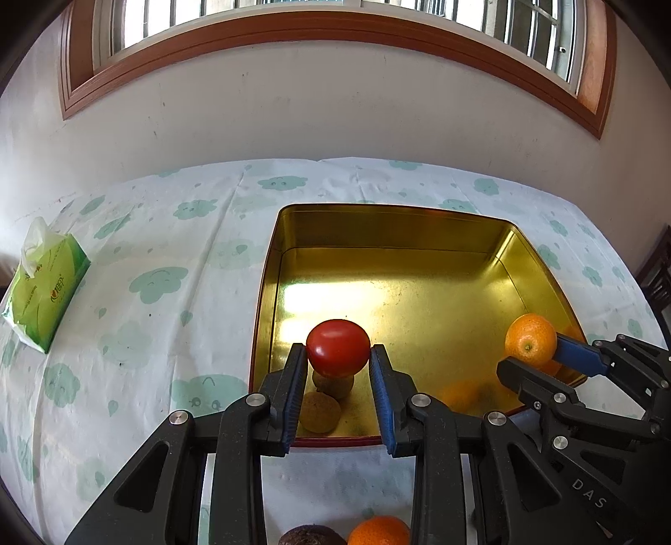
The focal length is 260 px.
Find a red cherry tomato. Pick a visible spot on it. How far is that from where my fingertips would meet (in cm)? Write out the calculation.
Where the fingertips would meet: pixel (337, 351), depth ≈ 13.1 cm
Red cherry tomato: pixel (339, 345), depth ≈ 11.1 cm
Forward = object depth − fingertip depth = 11.1 − 13.1 = -2.0 cm
Right of the fingertips ≈ 0.1 cm
Down from the fingertips ≈ -0.8 cm
Total distance = √(forward² + right² + down²) = √((-2.0)² + 0.1² + (-0.8)²) = 2.2 cm
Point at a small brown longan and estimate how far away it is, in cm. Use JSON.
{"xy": [320, 411], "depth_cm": 13.5}
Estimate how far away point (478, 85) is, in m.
0.37
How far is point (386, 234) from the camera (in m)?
0.23
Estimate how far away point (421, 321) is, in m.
0.20
